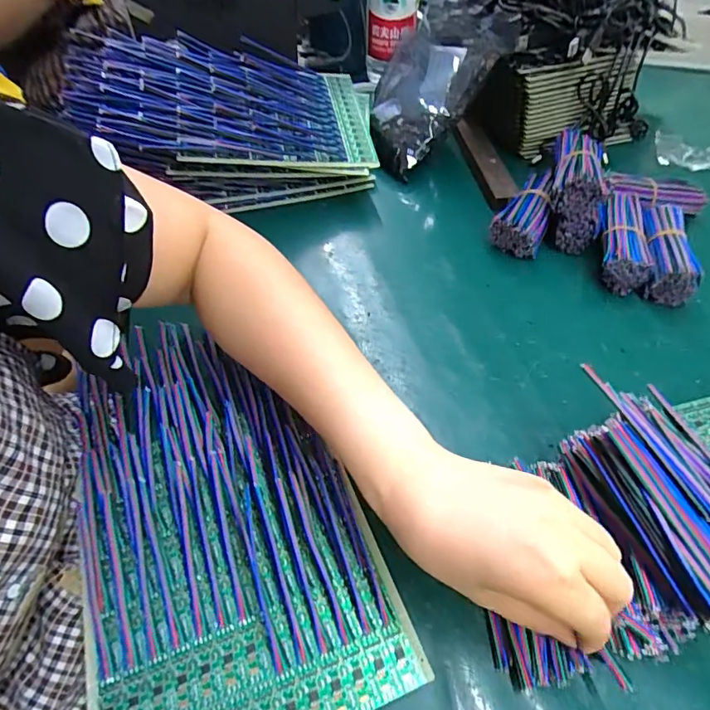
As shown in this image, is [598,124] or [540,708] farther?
[598,124]

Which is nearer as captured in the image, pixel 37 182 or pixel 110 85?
pixel 37 182

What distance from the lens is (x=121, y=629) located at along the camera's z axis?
0.862ft

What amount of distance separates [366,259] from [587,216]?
20.7 centimetres

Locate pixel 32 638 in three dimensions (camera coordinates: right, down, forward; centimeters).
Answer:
(-19.4, 17.1, 29.1)

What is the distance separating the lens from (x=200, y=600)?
272 millimetres

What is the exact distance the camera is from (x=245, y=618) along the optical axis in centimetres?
26.7

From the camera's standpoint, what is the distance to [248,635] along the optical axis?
0.857 feet

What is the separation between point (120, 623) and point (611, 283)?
447 mm

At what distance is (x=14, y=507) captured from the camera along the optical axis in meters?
0.23

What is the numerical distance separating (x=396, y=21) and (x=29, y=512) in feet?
2.12

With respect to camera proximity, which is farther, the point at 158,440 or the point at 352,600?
the point at 158,440

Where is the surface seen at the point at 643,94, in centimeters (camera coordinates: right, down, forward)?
(45.6, -41.1, 76.3)

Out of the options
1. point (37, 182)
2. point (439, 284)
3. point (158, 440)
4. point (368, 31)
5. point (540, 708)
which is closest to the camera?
point (37, 182)

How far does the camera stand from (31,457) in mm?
241

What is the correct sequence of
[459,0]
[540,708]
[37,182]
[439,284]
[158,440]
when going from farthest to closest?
[459,0] → [439,284] → [158,440] → [540,708] → [37,182]

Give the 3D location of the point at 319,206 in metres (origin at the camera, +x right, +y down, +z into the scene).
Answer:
(-0.038, -0.158, 0.513)

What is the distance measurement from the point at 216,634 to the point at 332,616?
0.06 metres

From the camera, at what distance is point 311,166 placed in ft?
1.57

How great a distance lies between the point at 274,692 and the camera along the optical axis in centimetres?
24.4

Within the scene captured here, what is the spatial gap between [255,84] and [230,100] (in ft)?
0.12

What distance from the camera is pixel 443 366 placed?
14.90 inches

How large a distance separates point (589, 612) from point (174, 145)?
1.524 feet
